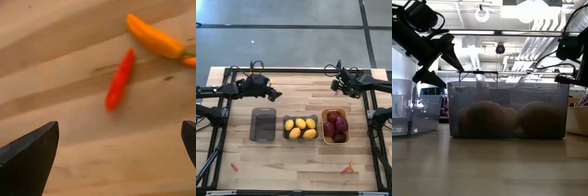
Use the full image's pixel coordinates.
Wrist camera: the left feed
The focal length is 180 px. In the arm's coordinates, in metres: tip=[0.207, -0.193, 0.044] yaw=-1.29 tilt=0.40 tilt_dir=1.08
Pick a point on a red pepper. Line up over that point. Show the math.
Red pepper: at (119, 80)
Spot straight below the gripper: (136, 114)
Error right in the image: about -0.014 m
Error up in the image: about 0.030 m
Image right, in the arm's axes = (cos(yaw), sin(yaw)) = (cos(-1.29), sin(-1.29)) = (0.277, -0.961)
Image up, in the arm's axes = (-sin(yaw), cos(yaw)) = (0.961, 0.277)
Move = error right * image right + error up * image up = -0.014 * (0.277, -0.961) + 0.030 * (0.961, 0.277) = (0.025, 0.022) m
Target = tip + move = (0.207, -0.193) + (0.025, 0.022) = (0.232, -0.171) m
Length of the move = sqrt(0.025^2 + 0.022^2) = 0.033 m
Lined up before the move (within 0.02 m)? 0.033 >= 0.02, so no
